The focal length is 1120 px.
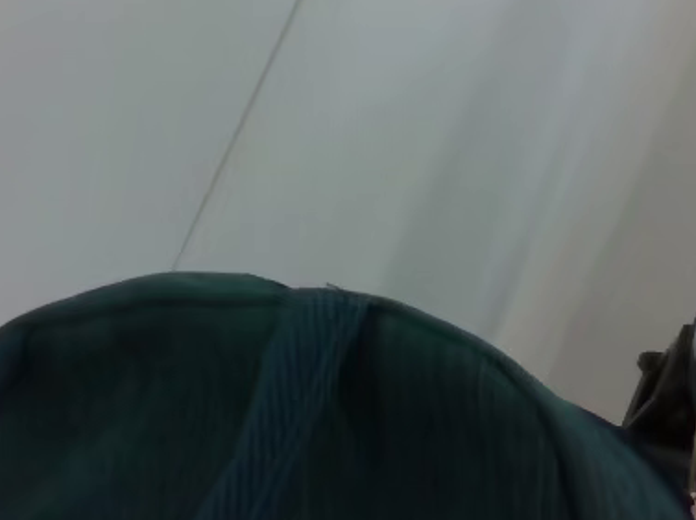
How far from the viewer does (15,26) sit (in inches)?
19.21

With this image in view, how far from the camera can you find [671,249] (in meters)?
1.594

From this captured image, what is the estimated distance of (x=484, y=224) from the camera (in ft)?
3.672

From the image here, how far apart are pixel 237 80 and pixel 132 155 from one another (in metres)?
0.090

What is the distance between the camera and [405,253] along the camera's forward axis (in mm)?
978

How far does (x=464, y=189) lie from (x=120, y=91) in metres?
0.521

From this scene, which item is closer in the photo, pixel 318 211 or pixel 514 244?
pixel 318 211

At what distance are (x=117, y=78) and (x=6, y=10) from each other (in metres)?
0.089

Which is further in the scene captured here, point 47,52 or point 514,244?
point 514,244

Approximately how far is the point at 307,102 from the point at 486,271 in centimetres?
49.5

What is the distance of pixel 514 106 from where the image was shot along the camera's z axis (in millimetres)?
1061

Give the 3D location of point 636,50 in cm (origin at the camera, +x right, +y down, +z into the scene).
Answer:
(33.5, -24.5, 132.7)

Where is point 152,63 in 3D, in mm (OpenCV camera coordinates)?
(-102, -103, 581)

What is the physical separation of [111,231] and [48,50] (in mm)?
128

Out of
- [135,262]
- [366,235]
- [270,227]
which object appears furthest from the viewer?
[366,235]

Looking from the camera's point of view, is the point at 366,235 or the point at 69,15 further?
the point at 366,235

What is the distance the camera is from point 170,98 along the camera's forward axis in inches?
23.89

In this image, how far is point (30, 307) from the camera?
578 mm

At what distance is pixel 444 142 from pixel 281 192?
24.3cm

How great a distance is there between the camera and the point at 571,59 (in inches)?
44.99

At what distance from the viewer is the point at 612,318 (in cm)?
159.4

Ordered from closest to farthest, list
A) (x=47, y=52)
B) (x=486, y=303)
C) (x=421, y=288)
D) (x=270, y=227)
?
(x=47, y=52)
(x=270, y=227)
(x=421, y=288)
(x=486, y=303)

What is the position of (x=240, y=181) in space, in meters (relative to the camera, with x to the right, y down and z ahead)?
(-0.067, -0.049, 0.705)
